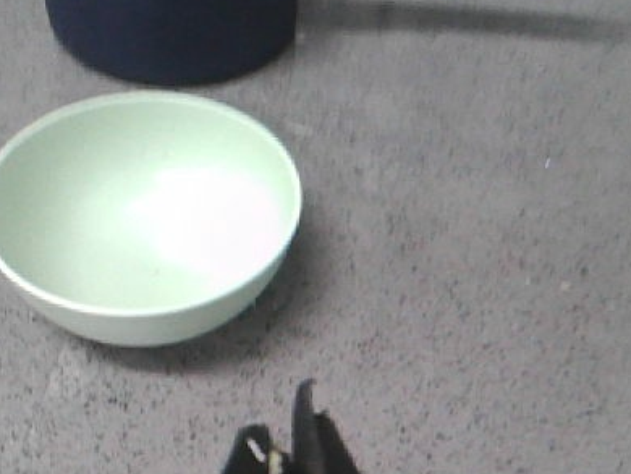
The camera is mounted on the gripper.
Locate the round pale mint-green bowl with one point. [141, 214]
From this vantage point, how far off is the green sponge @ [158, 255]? I can't answer that: there isn't a green sponge in the photo.
How far off is the point at [623, 290] from whoever took this picture? 389 mm from the camera.
